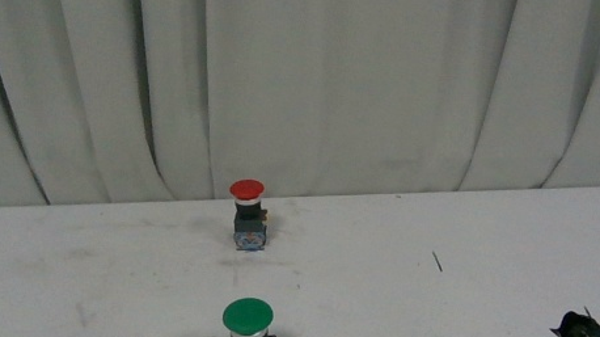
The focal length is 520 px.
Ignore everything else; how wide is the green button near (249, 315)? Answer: 3.6cm
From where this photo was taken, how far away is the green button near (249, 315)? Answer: 39.4cm
